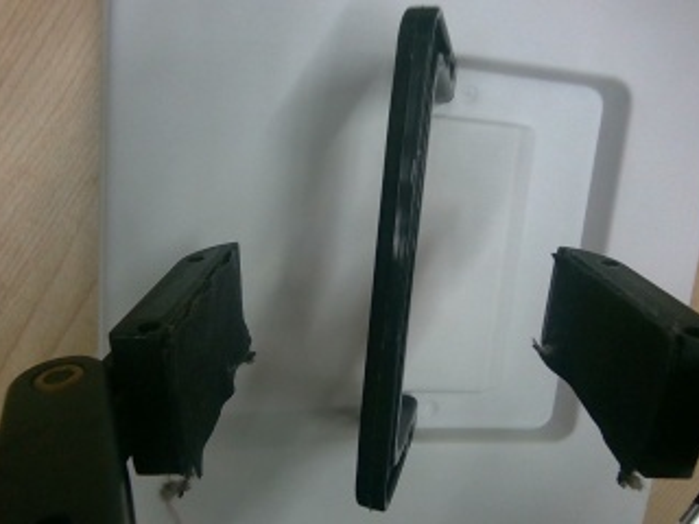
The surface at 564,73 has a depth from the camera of 5.5 in.
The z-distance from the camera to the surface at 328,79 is 5.2 in.
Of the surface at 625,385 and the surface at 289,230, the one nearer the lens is the surface at 625,385.
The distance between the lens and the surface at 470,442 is 6.1 in.
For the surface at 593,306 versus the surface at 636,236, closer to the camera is the surface at 593,306.
